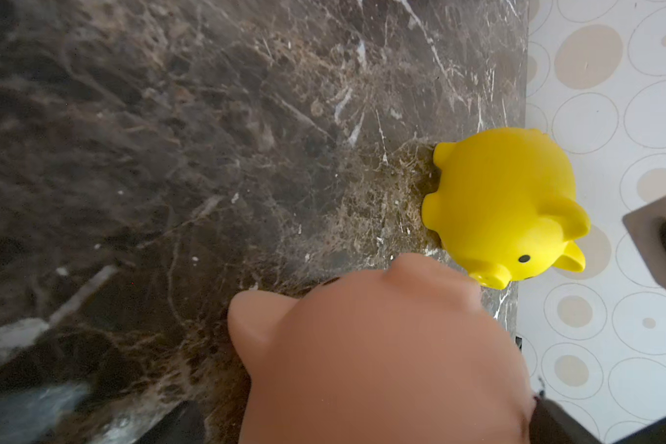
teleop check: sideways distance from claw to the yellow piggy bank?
Around 9.4 cm right.
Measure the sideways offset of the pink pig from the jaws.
For the pink pig: 0.6 cm right.
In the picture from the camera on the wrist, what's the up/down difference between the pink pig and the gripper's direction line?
Jog 1.6 cm up.
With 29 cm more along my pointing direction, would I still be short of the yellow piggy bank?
No
